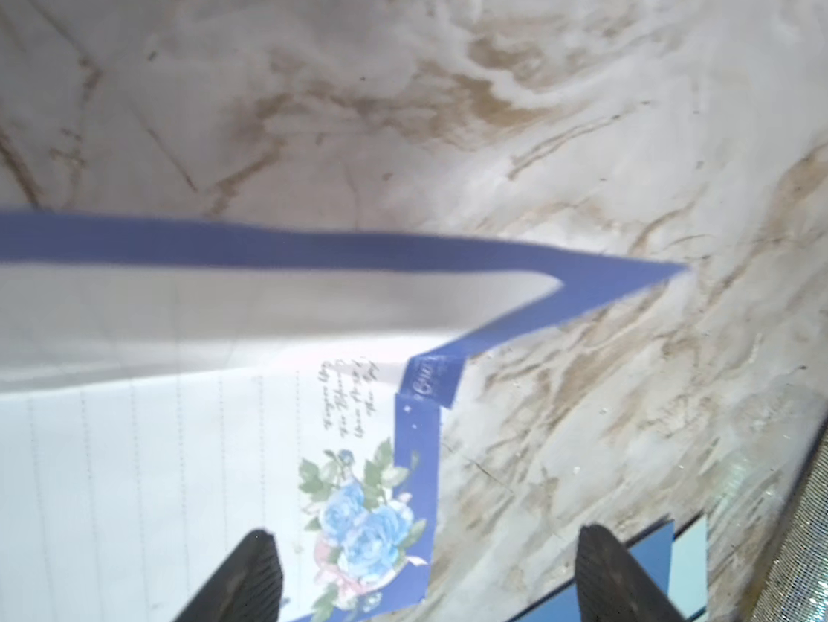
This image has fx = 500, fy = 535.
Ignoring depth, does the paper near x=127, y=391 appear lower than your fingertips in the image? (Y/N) N.
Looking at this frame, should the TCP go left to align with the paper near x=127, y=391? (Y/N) Y.
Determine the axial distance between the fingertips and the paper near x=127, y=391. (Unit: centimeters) About 2.4 centimeters.
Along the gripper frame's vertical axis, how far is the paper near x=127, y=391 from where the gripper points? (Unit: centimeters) Target offset 1.6 centimeters up.
